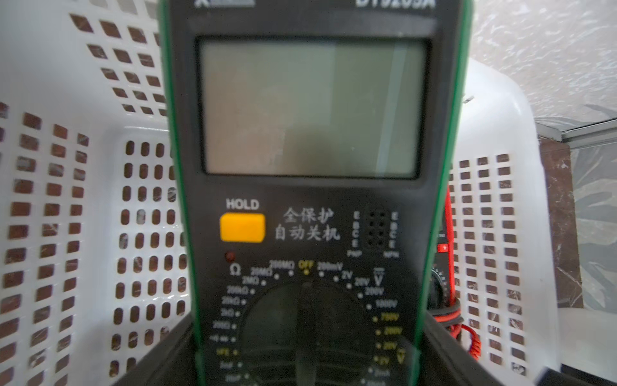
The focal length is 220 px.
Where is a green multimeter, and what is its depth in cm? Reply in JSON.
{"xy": [316, 91], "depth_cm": 6.4}
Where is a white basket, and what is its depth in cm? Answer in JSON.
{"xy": [56, 89], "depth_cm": 11.4}
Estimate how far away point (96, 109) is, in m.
0.139
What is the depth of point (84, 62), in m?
0.112
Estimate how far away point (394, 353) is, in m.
0.074
